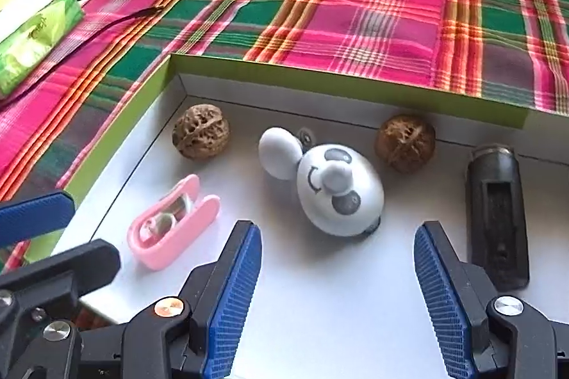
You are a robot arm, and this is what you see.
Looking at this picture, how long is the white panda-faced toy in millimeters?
Approx. 62mm.
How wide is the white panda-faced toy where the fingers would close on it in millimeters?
Approx. 34mm.
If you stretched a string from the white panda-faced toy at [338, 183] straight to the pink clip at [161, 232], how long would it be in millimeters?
Approx. 86mm.
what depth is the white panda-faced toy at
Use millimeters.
Approx. 167mm.
